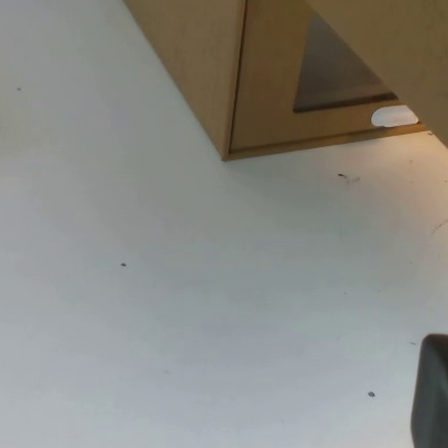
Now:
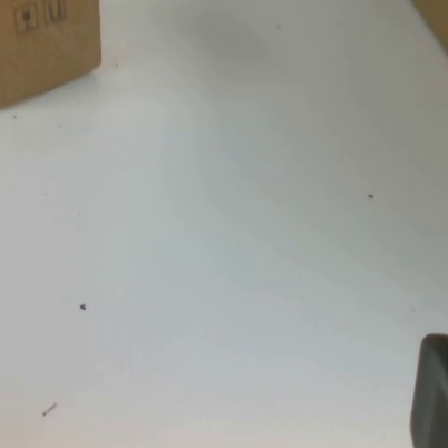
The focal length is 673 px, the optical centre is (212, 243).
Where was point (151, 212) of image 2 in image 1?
out of view
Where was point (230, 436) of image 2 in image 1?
out of view
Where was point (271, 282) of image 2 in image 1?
[46, 415]
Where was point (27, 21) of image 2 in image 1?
out of view
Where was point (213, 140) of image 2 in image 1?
out of view
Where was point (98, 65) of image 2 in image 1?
out of view
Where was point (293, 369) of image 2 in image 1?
out of view
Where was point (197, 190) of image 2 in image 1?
out of view
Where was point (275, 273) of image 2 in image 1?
[50, 404]
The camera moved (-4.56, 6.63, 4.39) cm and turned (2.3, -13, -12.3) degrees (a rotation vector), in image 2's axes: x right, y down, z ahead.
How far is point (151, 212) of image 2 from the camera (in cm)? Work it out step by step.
Same point in image 1: out of view, so can't triangulate
Depth ≈ 30.9 cm
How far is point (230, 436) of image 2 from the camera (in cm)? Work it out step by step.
Same point in image 1: out of view, so can't triangulate
Depth ≈ 21.9 cm
